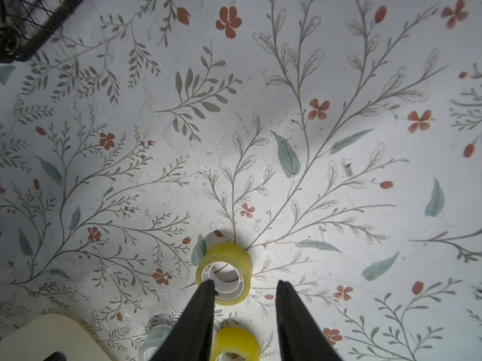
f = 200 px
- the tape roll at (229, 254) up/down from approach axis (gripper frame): 4 cm down
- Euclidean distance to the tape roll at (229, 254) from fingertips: 7 cm
